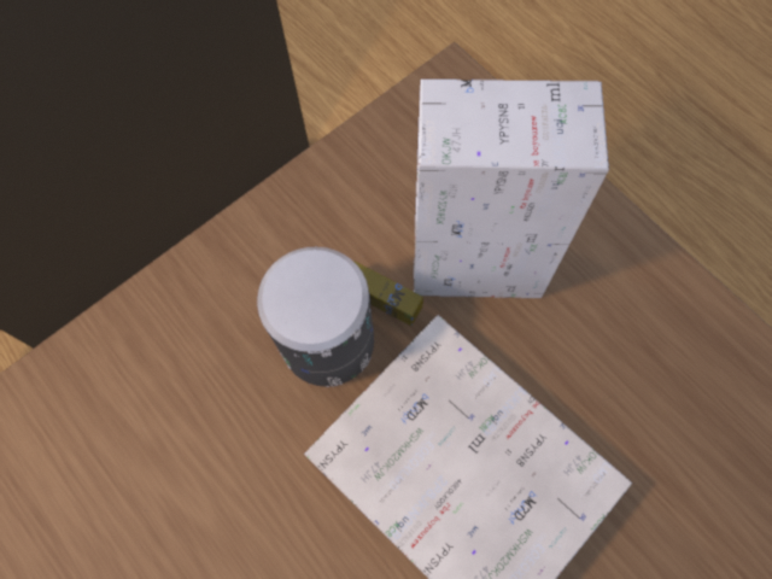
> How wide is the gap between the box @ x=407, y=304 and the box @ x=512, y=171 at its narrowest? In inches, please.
Roughly 0.2 inches.
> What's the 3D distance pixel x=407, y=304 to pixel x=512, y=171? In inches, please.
Roughly 7.3 inches.
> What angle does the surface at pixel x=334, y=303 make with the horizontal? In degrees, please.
Roughly 0 deg.
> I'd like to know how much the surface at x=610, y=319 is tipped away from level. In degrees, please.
Roughly 0 deg.
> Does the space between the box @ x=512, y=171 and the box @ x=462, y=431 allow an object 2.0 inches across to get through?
No.
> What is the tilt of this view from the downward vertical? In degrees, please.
Roughly 21 deg.
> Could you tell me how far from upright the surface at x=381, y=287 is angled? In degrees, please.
Roughly 90 deg.
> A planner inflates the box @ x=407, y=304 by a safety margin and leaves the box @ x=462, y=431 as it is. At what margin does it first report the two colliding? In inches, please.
Roughly 0.6 inches.
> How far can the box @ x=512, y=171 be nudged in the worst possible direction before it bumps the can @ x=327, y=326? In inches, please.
Roughly 1.7 inches.
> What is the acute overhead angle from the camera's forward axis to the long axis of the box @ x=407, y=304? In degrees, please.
Roughly 57 deg.
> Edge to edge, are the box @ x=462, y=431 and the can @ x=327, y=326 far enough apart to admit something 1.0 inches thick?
No.
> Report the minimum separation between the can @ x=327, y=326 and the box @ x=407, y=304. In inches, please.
Roughly 0.3 inches.
